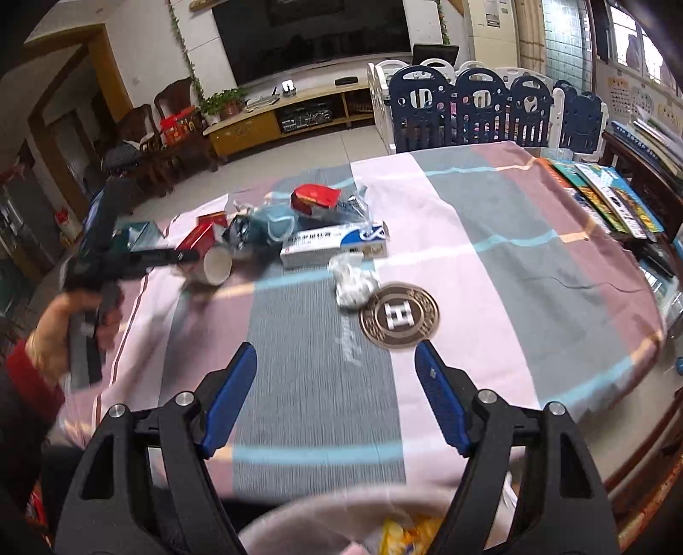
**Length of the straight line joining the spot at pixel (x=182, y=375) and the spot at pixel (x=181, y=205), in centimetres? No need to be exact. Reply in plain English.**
From the spot at pixel (x=182, y=375) to the spot at pixel (x=181, y=205) it is 200 cm.

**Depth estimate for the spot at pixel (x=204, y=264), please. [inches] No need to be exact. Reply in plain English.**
In camera coordinates, the spot at pixel (x=204, y=264) has a depth of 12 in.

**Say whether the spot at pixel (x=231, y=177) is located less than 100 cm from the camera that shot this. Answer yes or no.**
No

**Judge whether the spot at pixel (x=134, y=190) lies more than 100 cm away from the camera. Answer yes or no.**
Yes

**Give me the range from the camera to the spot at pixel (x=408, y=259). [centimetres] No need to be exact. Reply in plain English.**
Looking through the camera, the spot at pixel (x=408, y=259) is about 31 cm away.

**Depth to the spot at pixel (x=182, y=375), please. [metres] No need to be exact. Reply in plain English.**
Looking through the camera, the spot at pixel (x=182, y=375) is about 0.26 m away.

